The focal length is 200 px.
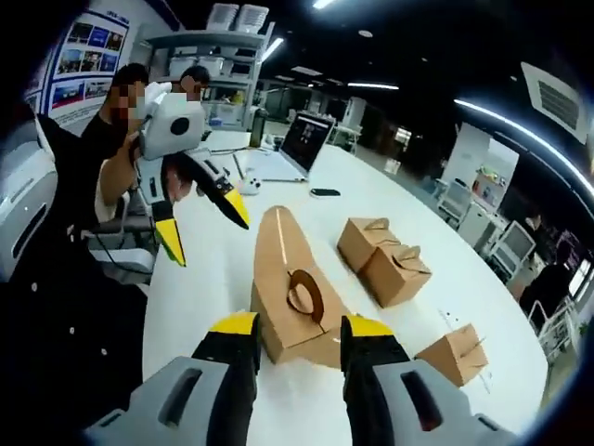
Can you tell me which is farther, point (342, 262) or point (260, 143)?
point (260, 143)

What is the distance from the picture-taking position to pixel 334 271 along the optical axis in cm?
39.2

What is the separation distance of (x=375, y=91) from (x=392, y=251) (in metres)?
5.69

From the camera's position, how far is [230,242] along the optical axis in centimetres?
38.9

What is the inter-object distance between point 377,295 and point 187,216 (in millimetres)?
461

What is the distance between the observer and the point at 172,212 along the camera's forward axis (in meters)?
0.17

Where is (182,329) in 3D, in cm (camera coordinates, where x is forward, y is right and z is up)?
(21.3, -16.9, -15.0)

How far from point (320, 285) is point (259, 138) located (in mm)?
1013

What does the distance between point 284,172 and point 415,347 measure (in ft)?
2.36

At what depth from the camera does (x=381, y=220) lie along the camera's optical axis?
39.1 centimetres

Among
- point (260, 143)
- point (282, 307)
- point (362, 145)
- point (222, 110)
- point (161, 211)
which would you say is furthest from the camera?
point (362, 145)

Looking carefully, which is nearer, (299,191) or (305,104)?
(299,191)

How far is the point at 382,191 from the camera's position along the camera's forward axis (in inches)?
36.45

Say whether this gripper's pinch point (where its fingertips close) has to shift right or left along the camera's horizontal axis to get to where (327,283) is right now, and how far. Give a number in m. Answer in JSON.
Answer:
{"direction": "right", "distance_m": 0.023}

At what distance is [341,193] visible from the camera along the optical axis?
29.73 inches

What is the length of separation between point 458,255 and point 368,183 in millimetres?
583

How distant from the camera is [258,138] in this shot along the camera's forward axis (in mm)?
1036

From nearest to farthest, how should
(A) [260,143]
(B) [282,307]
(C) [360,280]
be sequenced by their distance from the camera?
(B) [282,307] < (C) [360,280] < (A) [260,143]

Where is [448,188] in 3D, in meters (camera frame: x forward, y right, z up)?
(2.433, 2.347, 0.571)

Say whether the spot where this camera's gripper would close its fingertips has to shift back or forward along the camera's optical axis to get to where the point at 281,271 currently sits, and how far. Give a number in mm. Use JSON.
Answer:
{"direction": "forward", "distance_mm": 123}

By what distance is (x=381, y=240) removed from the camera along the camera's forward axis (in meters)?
0.38

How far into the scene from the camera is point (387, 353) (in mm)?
60

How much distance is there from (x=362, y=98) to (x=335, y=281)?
5.80m

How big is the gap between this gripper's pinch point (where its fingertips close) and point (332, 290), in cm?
12.2

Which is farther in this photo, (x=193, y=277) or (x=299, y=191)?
(x=299, y=191)

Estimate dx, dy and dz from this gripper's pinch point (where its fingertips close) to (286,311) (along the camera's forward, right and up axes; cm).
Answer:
(7.6, -2.8, -4.3)

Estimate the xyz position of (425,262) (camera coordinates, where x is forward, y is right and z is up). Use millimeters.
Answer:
(495, 373, -115)
